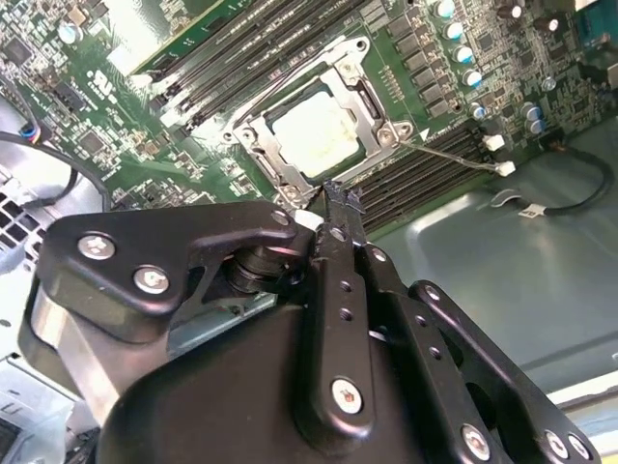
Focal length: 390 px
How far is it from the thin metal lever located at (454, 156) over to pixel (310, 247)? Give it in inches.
About 6.5in

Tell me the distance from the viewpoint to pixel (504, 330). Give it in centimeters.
About 17.8cm

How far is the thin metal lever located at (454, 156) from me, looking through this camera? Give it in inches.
About 9.5in

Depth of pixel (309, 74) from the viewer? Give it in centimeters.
About 21.5cm

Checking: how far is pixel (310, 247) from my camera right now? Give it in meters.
About 0.116m

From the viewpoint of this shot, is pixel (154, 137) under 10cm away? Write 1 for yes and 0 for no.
0

